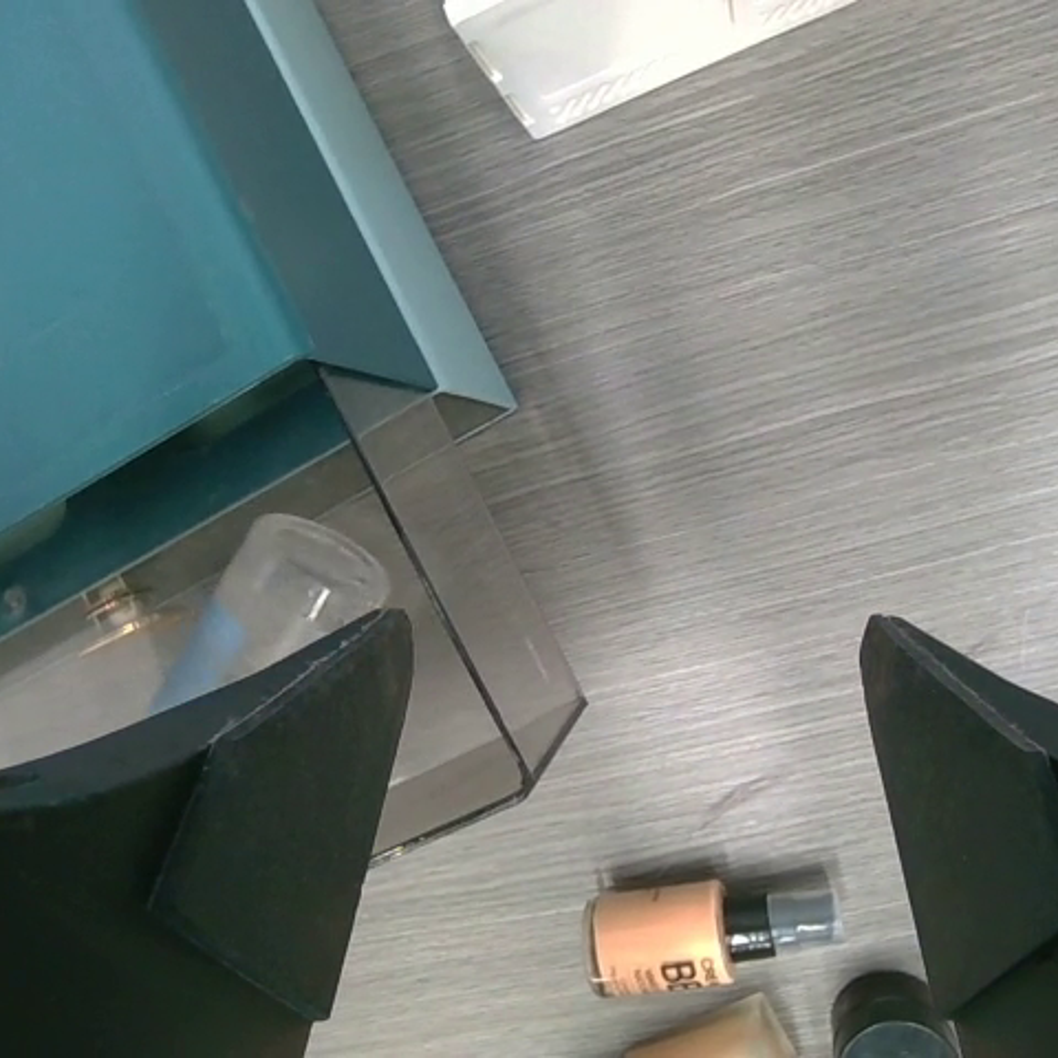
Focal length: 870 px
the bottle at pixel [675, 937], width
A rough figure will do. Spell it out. Four centimetres
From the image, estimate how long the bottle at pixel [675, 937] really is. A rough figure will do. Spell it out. Nine centimetres
